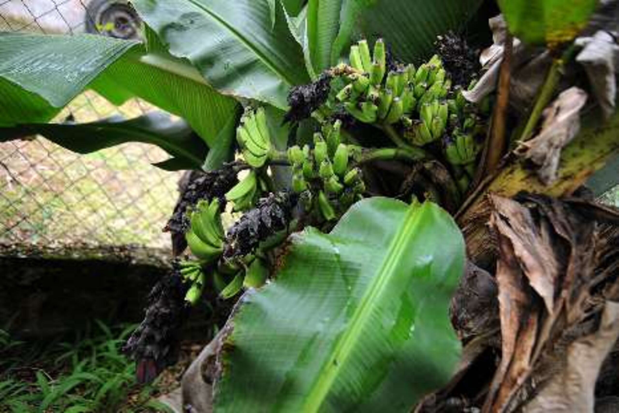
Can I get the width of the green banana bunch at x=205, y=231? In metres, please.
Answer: Roughly 0.09 m.
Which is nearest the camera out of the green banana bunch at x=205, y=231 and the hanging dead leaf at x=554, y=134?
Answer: the hanging dead leaf
